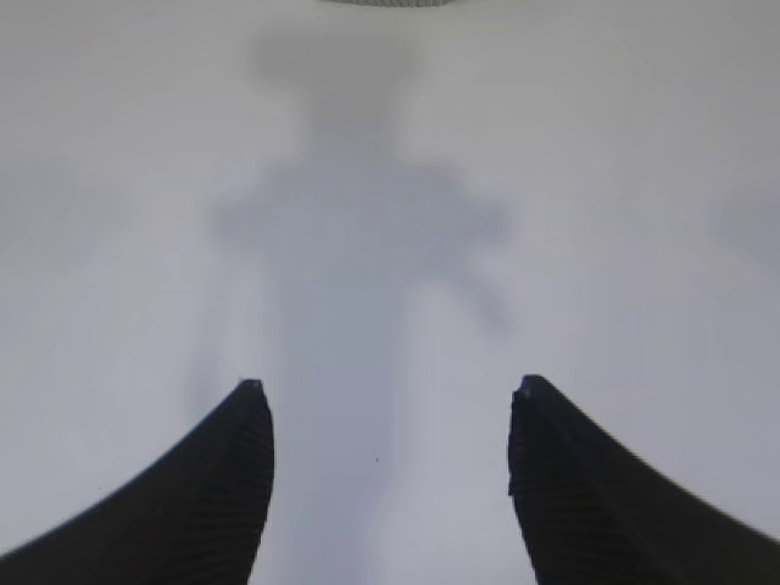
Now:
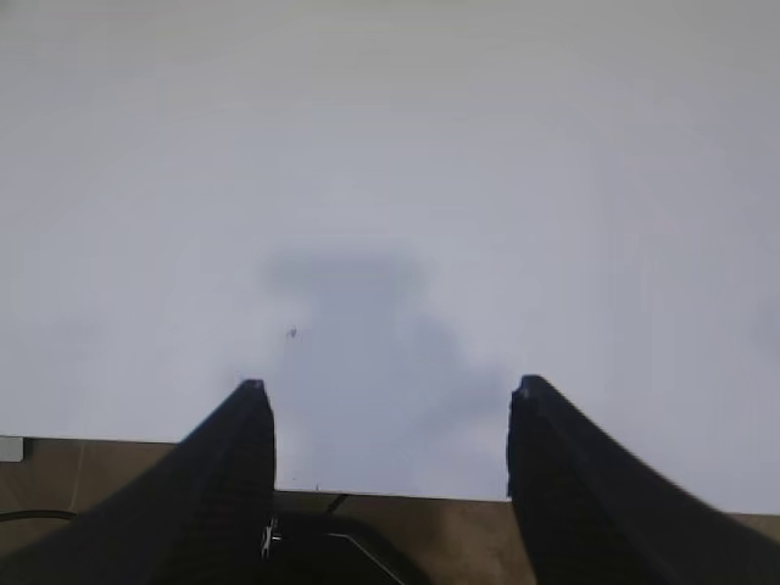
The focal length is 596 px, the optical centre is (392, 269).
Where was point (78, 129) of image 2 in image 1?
out of view
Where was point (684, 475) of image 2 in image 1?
out of view
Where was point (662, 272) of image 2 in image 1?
[699, 410]
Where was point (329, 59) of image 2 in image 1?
[304, 98]
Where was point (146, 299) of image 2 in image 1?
[89, 411]
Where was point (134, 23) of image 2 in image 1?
[53, 33]
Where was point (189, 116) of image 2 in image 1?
[129, 171]
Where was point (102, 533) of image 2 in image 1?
on the gripper
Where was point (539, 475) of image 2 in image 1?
on the gripper
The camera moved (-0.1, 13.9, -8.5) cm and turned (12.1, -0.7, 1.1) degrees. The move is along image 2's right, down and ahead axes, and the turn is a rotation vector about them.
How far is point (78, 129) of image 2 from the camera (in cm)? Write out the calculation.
In image 1: out of view, so can't triangulate
Depth by eye ≈ 46.3 cm
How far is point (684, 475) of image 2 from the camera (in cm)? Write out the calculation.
In image 1: out of view, so can't triangulate
Depth by eye ≈ 35.0 cm
